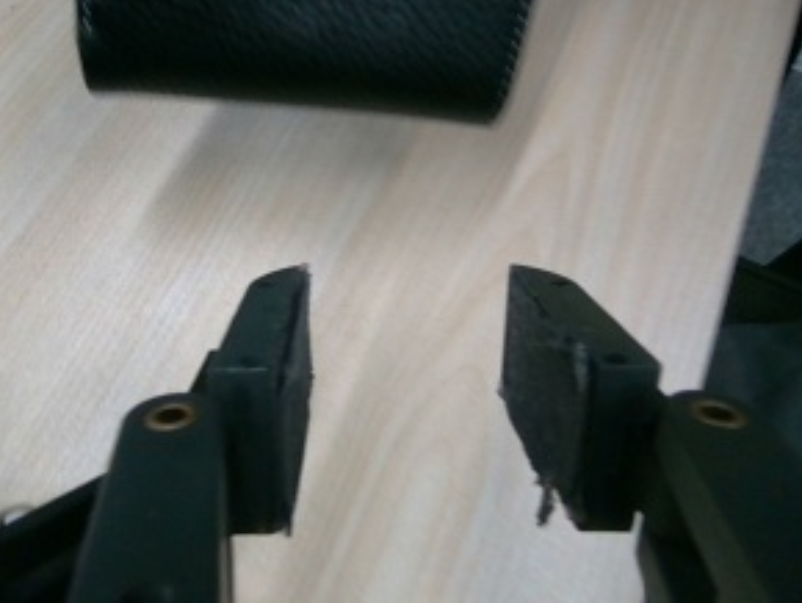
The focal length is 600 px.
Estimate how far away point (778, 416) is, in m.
0.28
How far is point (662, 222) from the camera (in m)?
0.19
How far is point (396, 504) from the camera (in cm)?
15.5
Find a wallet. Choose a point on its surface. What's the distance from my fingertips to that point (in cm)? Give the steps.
Where the fingertips would meet: pixel (416, 305), depth: about 11.2 cm
Wallet: pixel (344, 23), depth: about 13.2 cm
Ahead = object depth - fingertip depth = 13.2 - 11.2 = 2.0 cm
Right of the fingertips: about -1.4 cm
Down from the fingertips: about -6.1 cm
Straight-line distance = sqrt(ahead^2 + right^2 + down^2) = sqrt(2.0^2 + (-1.4)^2 + (-6.1)^2) = 6.6 cm
